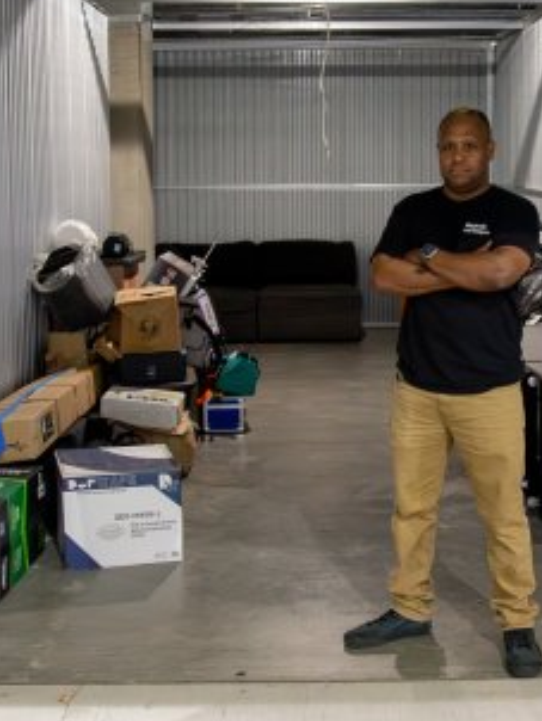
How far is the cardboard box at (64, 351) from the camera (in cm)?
773.8
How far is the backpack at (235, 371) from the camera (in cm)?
934.4
